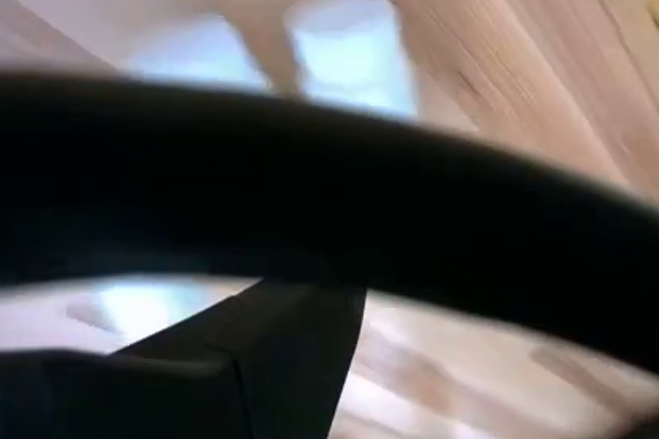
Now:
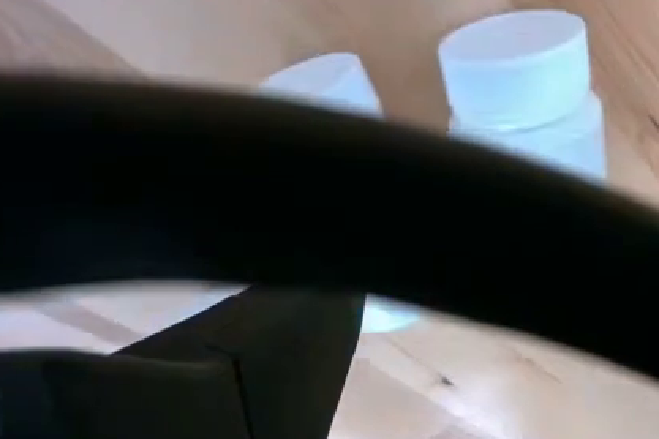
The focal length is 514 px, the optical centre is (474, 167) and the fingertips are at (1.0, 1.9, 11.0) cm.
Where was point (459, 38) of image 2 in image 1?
[306, 9]
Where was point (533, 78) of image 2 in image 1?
[367, 47]
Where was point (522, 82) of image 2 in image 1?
[359, 50]
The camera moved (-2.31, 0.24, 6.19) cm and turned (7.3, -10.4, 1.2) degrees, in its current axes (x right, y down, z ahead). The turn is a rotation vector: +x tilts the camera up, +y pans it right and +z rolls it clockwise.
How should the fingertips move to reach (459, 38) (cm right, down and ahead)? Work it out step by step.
In image 1: (306, 9)
Lens distortion: small
With the camera's turn undone = (306, 9) rotated by (-7.3, 10.4, -1.2) degrees = (406, 86)
Shift in x = 406 − 459 = -53 px
Pixels from centre = 406 − 474 = -68 px
Depth = (focal length × move right − pixels from centre × move ahead) / shift = (514 × (-2.31) − (-68) × 6.19) / (-53) = (-1187.34 − (-420.92)) / (-53) = -766.42 / (-53) = 14.5 cm
Right of the camera = (x − centre x) × depth / focal length = (459 − 474) × 14.5 / 514 = -0.4 cm
Down from the camera = (y − centre y) × depth / focal length = (38 − 167) × 14.5 / 514 = -3.6 cm
Offset = (right, down, depth) − fingertips = (-0.4, -3.6, 14.5) − (1.0, 1.9, 11.0) = (-1.4, -5.5, 3.5) cm
Is that point where the fingertips would close? no
